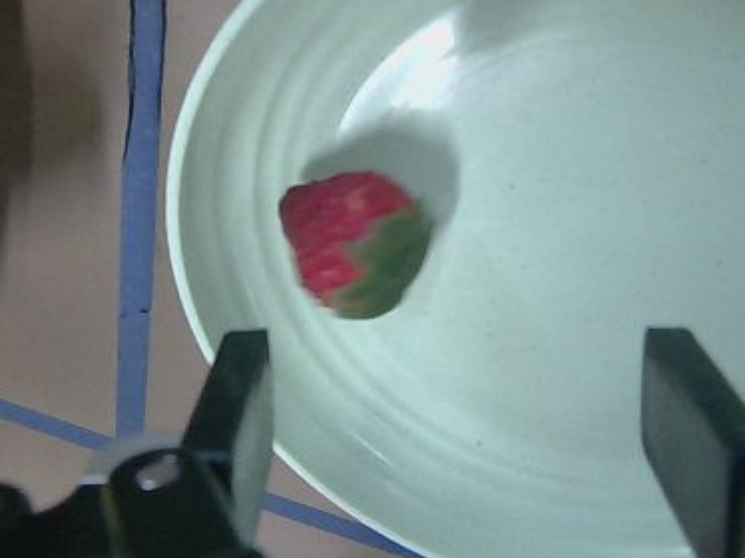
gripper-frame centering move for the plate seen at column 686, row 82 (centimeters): right by 5, up by 4
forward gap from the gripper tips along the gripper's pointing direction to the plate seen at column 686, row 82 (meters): 0.05
